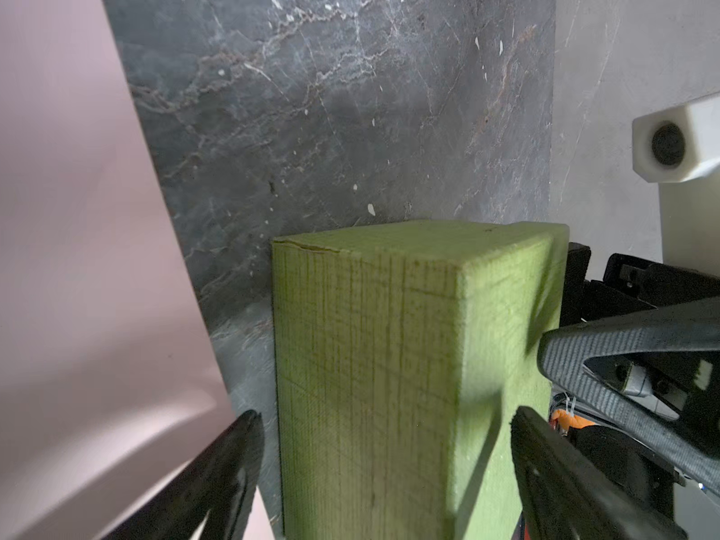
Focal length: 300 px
Prompt: Please report the distance between the lens and the paper at [51, 280]. Tell me briefly.
Response: 6.9 centimeters.

Prompt: What's the image-vertical offset of the paper at [51, 280] from the gripper's line in the wrist camera? Tell me briefly.
Response: It's 5.2 centimeters up.

Prompt: In this image, how far are the gripper's fingertips from the box at [378, 374]? Tell me briefly.
Response: It's 2.3 centimeters.

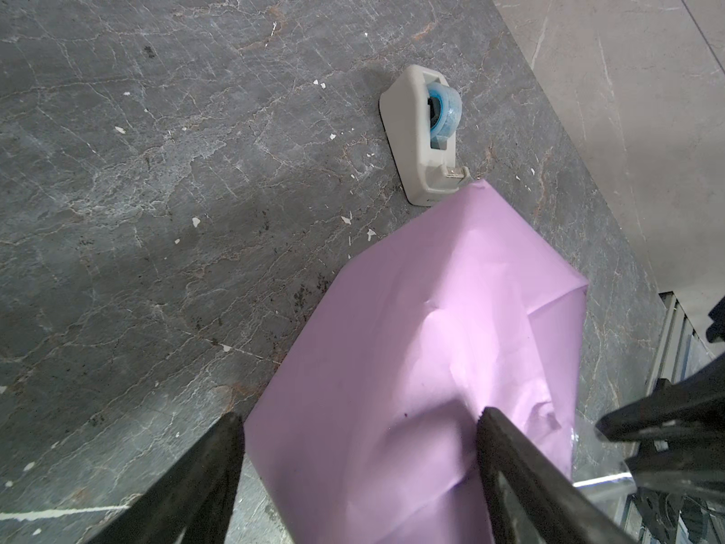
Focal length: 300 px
Prompt: Please report the distance between the lens and the parcel. Tell me briefly.
Response: 9.0 centimeters.

Prompt: What's the image-vertical offset of the grey-white tape dispenser from the gripper's line in the wrist camera? Tell me briefly.
Response: It's 5.6 centimeters up.

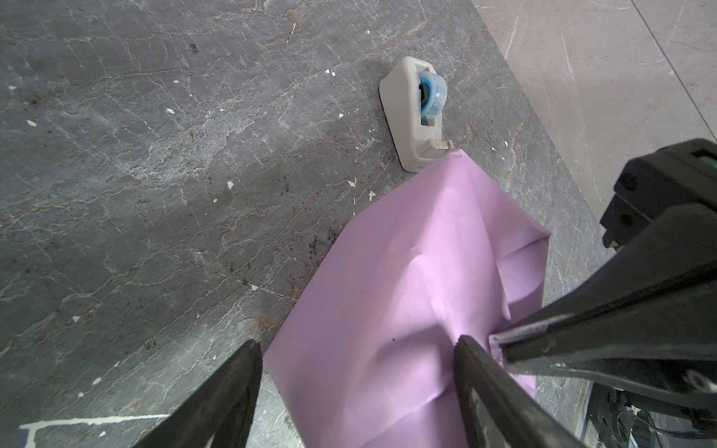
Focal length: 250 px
Prompt: Please report the distance between the lens and the paper at [427, 252]. Tell me briefly.
Response: 10.1 centimeters.

Prompt: What's the image-vertical offset of the paper at [427, 252] from the gripper's line in the wrist camera? Tell me briefly.
Response: It's 2.9 centimeters up.

